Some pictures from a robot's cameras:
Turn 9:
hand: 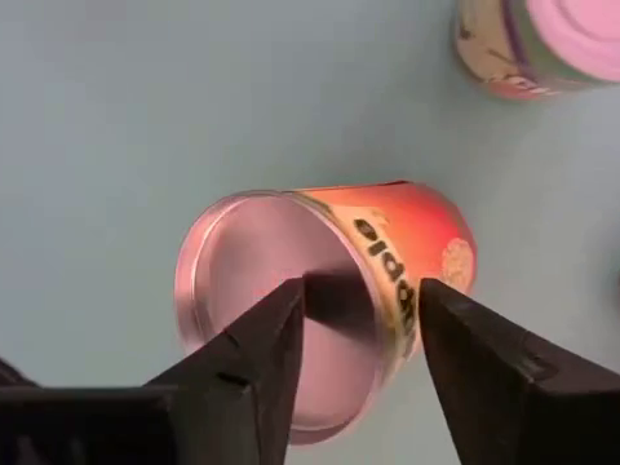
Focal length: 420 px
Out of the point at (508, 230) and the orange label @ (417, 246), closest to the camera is the orange label @ (417, 246).
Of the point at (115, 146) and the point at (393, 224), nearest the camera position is the point at (393, 224).
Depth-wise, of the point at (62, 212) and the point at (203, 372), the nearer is the point at (203, 372).
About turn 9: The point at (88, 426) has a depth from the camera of 4 cm.
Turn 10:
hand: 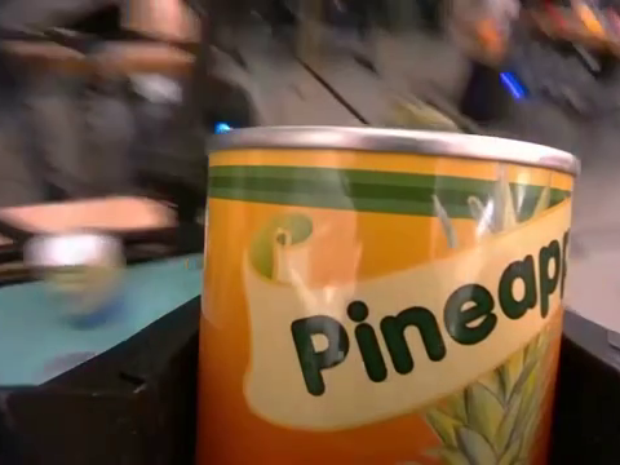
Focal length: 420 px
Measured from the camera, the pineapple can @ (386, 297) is 6 cm away.
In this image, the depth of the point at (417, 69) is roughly 381 cm.
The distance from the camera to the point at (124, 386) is 6 cm.
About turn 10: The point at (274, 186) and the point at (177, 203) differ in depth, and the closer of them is the point at (274, 186).
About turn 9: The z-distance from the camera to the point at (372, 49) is 19 cm.
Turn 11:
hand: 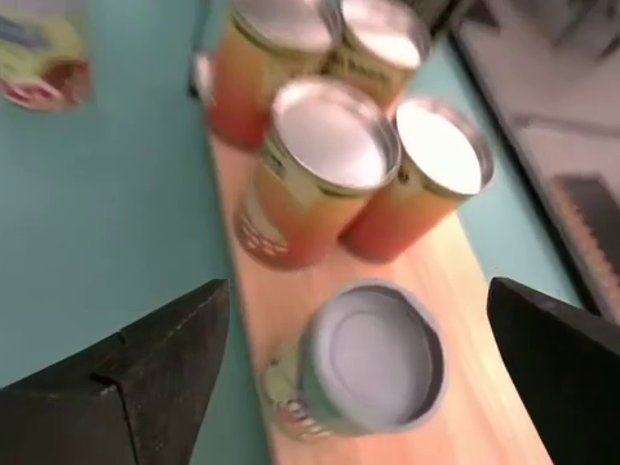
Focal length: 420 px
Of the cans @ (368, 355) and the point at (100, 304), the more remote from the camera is the point at (100, 304).
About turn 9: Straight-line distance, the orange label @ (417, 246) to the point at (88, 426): 10 cm.
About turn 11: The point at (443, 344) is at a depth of 19 cm.
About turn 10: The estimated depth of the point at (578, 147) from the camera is 276 cm.
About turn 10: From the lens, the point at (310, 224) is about 6 cm away.
